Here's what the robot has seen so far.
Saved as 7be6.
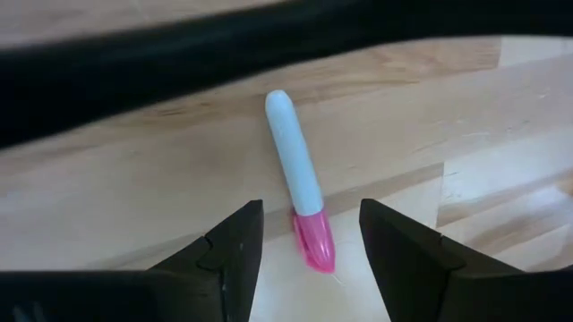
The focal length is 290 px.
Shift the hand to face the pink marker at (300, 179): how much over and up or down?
Left by 0.5 centimeters; up by 1.0 centimeters
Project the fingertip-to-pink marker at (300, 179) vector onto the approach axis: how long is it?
1.0 centimeters
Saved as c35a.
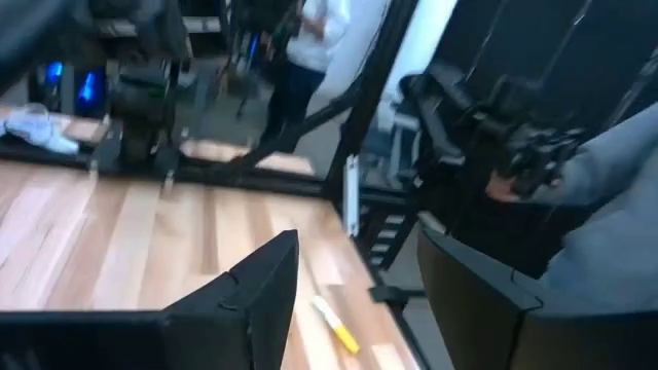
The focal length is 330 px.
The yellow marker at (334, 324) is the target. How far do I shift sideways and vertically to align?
Left by 0.7 centimeters; down by 24.3 centimeters
